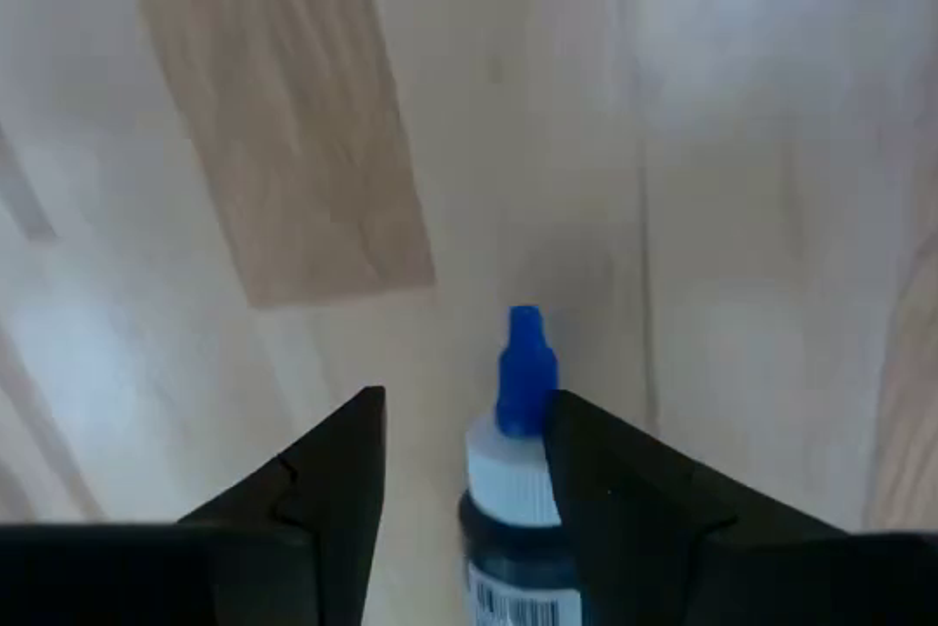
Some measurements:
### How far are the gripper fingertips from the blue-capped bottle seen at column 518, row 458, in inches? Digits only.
0.5

